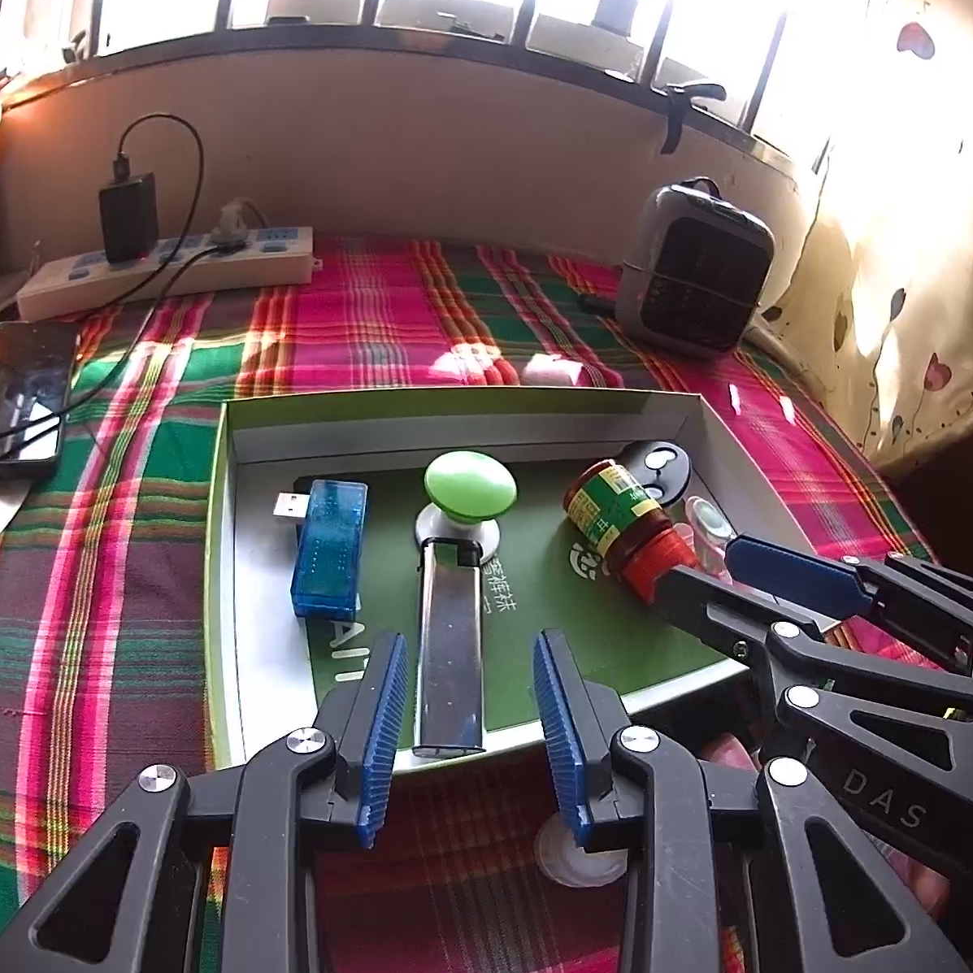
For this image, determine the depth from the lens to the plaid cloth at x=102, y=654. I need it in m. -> 0.138 m.
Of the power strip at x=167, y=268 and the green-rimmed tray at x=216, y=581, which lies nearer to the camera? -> The green-rimmed tray.
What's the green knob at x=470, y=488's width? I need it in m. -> 0.034 m.
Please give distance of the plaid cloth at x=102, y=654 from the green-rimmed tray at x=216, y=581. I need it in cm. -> 5.9 cm.
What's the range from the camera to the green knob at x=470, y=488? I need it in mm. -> 177 mm.
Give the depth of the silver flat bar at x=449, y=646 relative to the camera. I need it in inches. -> 6.2 in.
